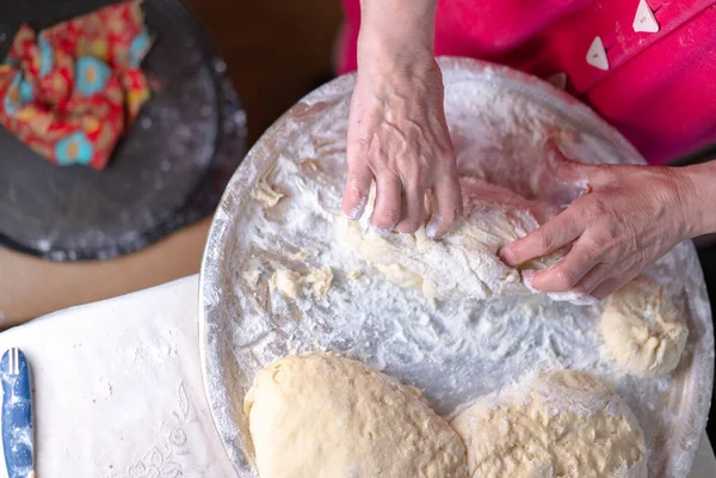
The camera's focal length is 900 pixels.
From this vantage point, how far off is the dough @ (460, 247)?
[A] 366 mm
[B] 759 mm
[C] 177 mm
B

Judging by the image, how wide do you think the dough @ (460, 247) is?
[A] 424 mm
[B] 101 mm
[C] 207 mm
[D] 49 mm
B

